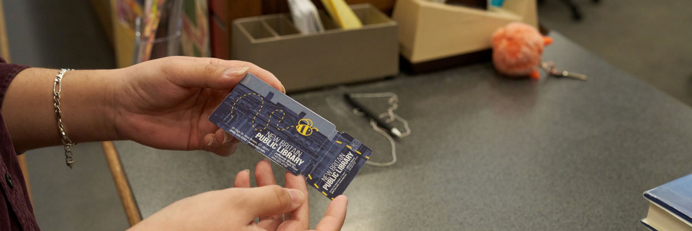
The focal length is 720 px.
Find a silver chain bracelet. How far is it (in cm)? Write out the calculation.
Location: (59, 116)
Edges: (57, 72), (70, 168)
Apparent size = √((70 - 57)² + (168 - 72)²) = 97 px
Actual size ≈ 7.9 cm
Distance from the camera = focal length × actual size / apparent size = 720 × 7.9 / 97 = 58.6 cm
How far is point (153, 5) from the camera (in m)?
0.859
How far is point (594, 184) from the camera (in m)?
0.653
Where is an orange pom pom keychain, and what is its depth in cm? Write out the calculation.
Location: (518, 50)
Edges: (517, 21), (519, 76)
Apparent size = √((519 - 517)² + (76 - 21)²) = 55 px
Actual size ≈ 6.2 cm
Distance from the camera = focal length × actual size / apparent size = 720 × 6.2 / 55 = 81.2 cm
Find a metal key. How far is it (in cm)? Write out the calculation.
Location: (560, 73)
Edges: (540, 65), (585, 79)
Apparent size = √((585 - 540)² + (79 - 65)²) = 47 px
Actual size ≈ 5.6 cm
Distance from the camera = focal length × actual size / apparent size = 720 × 5.6 / 47 = 85.8 cm
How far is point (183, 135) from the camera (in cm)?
60.2
